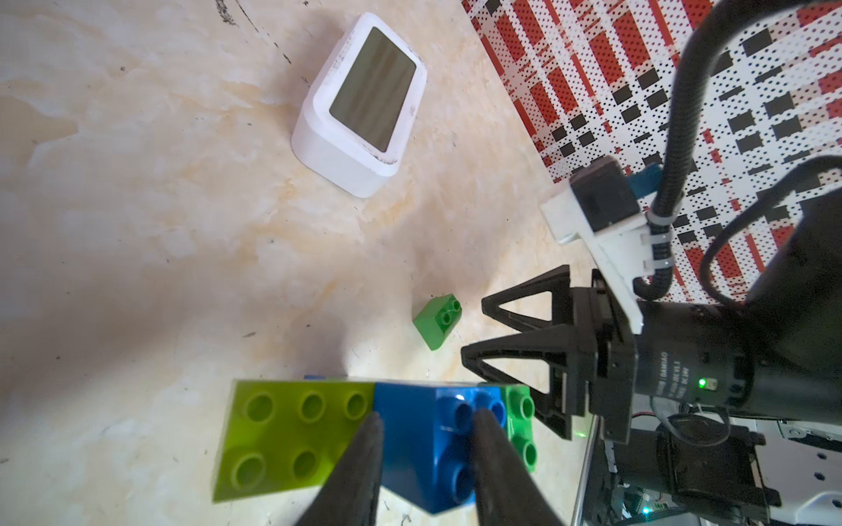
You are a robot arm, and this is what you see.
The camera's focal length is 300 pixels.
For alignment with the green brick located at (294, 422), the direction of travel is left.
